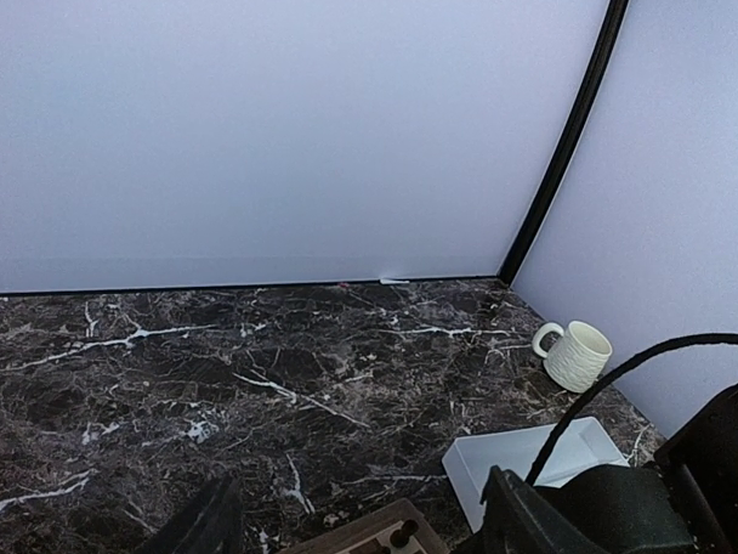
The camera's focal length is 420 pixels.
Q1. How far does the cream mug at x=573, y=354 lie from the point of view of this shot (mm)? Leave out the unit.
A1. 614

Q2. How far does the spot at x=225, y=92 lie from the point of view of this shot (mm)? Leave out the unit.
A2. 473

Q3. How far does the spot at x=89, y=146 lie from the point of view of this shot (mm)? Leave out the unit.
A3. 418

Q4. How far does the spot at x=283, y=20 lie from the point of view of this shot (mm)? Leave out the unit.
A4. 452

Q5. How far does the spot at x=261, y=181 lie from the point of view of this shot (mm)? Leave out the unit.
A5. 570

